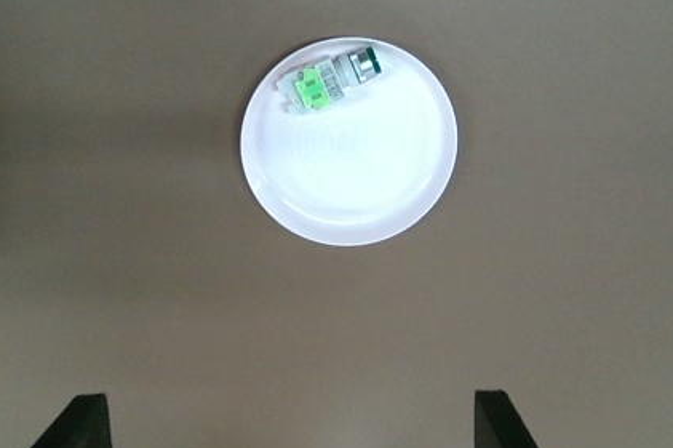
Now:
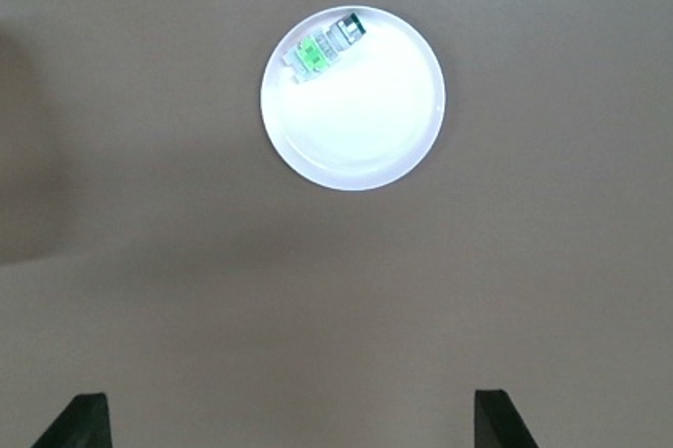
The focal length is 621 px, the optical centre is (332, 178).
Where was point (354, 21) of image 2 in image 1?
[369, 58]
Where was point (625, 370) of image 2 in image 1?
out of view
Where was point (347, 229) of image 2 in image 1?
[315, 280]
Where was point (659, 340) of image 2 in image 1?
[611, 428]
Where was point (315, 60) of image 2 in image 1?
[316, 96]
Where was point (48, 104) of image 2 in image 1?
out of view
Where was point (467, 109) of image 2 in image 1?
[475, 174]
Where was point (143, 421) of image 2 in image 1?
hidden
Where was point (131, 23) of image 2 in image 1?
[92, 2]
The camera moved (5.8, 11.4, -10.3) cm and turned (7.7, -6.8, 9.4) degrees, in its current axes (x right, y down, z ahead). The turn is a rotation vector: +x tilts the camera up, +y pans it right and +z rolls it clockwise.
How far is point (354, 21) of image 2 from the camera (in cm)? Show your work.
In image 1: (369, 58)
Lens distortion: small
With the camera's turn undone = (369, 58) rotated by (-7.7, 6.8, -9.4) degrees = (429, 131)
Shift in y = 131 - 21 = 110 px
Pixels from centre = 131 - 178 = -47 px
Depth = (focal length * move down - pixels from centre * move ahead) / shift = (621 * 11.4 - (-47) * (-10.3)) / 110 = (7079.4 - 484.1) / 110 = 6595.3 / 110 = 60.0 cm
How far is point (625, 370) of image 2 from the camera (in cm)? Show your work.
In image 1: out of view, so can't triangulate
Depth by eye ~ 69.4 cm
